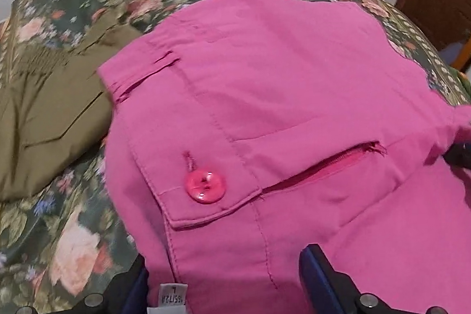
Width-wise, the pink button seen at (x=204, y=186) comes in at 0.017 meters.
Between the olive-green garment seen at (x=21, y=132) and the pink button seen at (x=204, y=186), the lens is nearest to the pink button.
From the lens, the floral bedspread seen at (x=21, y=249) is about 0.165 meters away.
